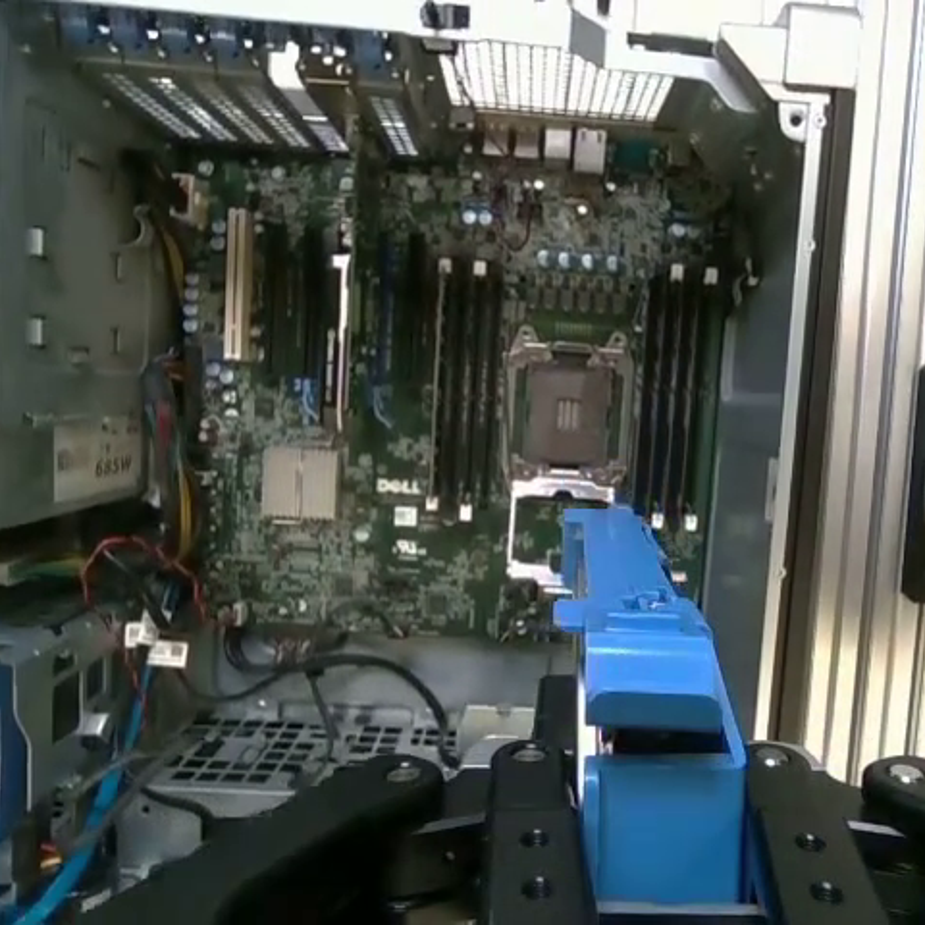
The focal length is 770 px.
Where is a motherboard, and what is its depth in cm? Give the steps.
Location: (442, 355)
Edge pixels: (203, 386), (716, 393)
Apparent size = √((716 − 203)² + (393 − 386)²) = 513 px
True size ≈ 30.7 cm
Depth = focal length × true size / apparent size = 770 × 30.7 / 513 = 46.1 cm
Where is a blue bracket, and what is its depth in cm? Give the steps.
Location: (665, 798)
Edge pixels: (585, 715), (727, 696)
Apparent size = √((727 − 585)² + (715 − 696)²) = 143 px
True size ≈ 2.1 cm
Depth = focal length × true size / apparent size = 770 × 2.1 / 143 = 11.3 cm
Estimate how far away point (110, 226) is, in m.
0.38
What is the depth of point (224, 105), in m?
0.38
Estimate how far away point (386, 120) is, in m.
0.39
